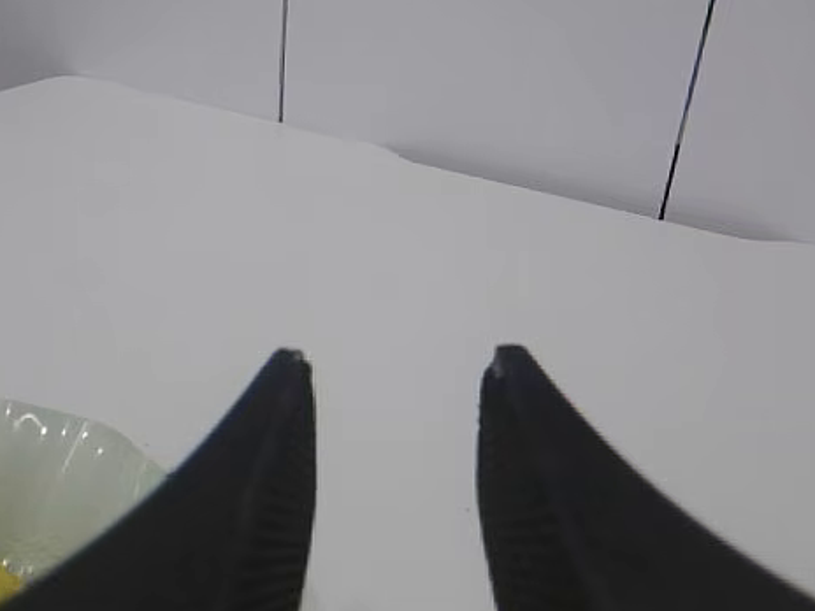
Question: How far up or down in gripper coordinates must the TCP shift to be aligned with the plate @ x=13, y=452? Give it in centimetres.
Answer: The gripper should go 17.8cm down.

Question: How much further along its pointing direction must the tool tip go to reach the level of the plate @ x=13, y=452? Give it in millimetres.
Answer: It's 192mm.

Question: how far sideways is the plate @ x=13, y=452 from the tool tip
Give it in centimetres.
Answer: 15.7cm left.

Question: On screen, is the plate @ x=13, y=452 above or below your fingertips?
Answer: The plate @ x=13, y=452 appears below the fingertips in the frame.

